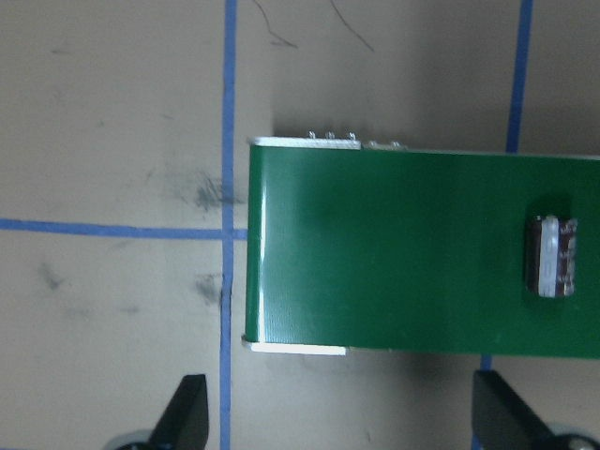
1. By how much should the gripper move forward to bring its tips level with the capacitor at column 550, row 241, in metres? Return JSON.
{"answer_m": 0.126}
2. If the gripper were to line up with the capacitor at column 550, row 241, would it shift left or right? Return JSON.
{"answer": "right"}
